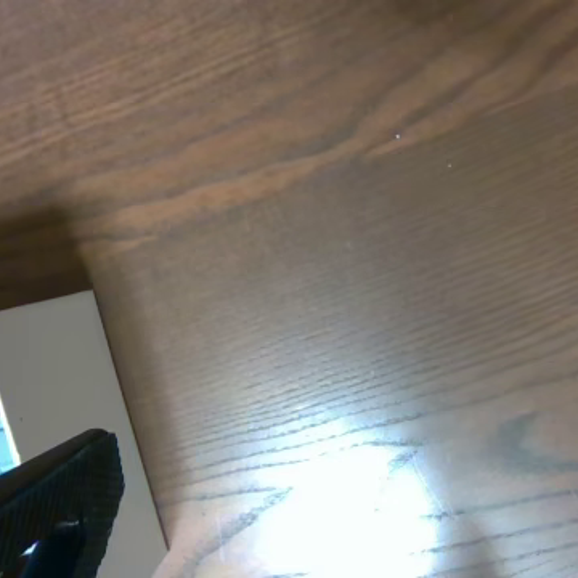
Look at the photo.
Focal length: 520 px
Q1. Is the box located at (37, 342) still farther away than 130 millimetres along the line the tool tip is pointing? Reply YES or NO.
A1. YES

Q2. Does aligning the hand with the box involve moving right? Reply YES or NO.
A2. NO

